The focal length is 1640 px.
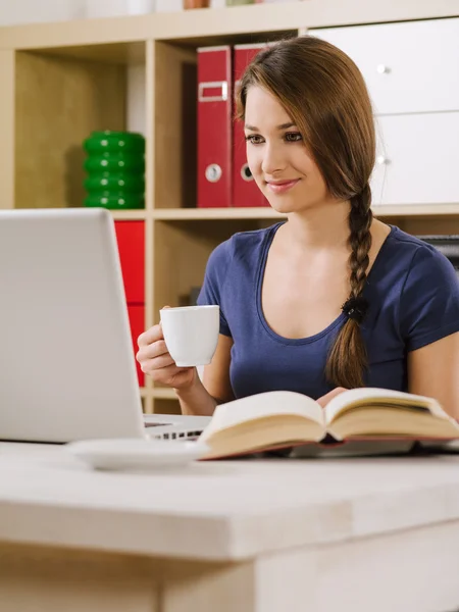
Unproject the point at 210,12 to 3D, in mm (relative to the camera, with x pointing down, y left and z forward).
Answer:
(-786, 51, 4404)

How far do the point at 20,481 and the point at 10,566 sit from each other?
13cm

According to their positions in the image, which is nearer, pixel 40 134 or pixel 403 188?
pixel 403 188

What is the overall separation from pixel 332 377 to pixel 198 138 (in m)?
2.02

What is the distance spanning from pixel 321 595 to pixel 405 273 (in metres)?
1.42

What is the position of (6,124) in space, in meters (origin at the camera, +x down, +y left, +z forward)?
(-0.53, 0.65, 4.77)

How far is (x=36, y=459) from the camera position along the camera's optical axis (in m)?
1.68

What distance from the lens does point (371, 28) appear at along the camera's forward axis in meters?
4.14

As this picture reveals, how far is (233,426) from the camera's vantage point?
167 centimetres

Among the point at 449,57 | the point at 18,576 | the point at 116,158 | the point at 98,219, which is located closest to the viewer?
the point at 18,576

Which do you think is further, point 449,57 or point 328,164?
point 449,57

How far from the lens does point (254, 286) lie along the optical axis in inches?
112

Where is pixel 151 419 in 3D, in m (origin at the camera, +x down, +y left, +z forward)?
(0.15, 0.10, 2.20)

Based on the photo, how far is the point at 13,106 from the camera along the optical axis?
15.6 feet

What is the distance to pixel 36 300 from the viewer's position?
1722 millimetres

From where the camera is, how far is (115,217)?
15.4 ft

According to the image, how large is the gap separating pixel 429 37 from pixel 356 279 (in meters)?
1.55

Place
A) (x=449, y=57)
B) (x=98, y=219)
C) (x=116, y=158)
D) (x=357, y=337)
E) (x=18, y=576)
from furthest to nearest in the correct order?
(x=116, y=158), (x=449, y=57), (x=357, y=337), (x=98, y=219), (x=18, y=576)

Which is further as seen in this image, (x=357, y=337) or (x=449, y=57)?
(x=449, y=57)

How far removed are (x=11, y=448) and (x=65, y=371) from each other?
14cm

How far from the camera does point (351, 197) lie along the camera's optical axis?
276cm

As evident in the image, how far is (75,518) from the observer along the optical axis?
123 cm

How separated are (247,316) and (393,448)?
1083 mm
